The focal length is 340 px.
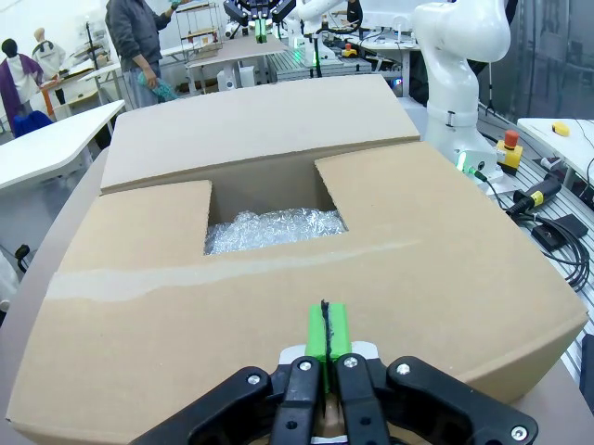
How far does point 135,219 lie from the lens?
0.26 metres

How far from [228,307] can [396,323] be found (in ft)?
0.30

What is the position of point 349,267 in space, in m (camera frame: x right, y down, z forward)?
(0.032, 0.024, 0.200)

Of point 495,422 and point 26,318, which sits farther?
point 26,318

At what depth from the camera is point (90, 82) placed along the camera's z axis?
117.43 inches

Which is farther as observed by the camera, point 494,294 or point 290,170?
point 290,170

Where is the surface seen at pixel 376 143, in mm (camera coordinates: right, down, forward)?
(82, -85, 329)

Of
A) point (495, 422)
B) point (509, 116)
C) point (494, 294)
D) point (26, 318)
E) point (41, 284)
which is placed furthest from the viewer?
point (509, 116)

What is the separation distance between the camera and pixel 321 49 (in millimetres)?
2001

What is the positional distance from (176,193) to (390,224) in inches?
7.35

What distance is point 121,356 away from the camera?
15.6 cm

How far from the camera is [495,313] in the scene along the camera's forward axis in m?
0.16

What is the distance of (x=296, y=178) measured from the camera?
33.8 centimetres

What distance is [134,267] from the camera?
8.41 inches

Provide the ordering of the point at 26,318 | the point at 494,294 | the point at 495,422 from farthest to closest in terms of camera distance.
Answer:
the point at 26,318 → the point at 494,294 → the point at 495,422

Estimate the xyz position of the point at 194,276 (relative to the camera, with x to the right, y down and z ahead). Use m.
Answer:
(-0.064, 0.031, 0.203)

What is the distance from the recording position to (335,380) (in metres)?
0.10

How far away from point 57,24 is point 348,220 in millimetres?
4777

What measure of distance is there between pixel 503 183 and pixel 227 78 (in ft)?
5.72

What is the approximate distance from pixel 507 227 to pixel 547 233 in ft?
1.53

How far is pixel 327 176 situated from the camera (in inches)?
11.51

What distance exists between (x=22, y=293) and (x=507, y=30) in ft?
2.81

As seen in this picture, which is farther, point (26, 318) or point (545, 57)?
point (545, 57)
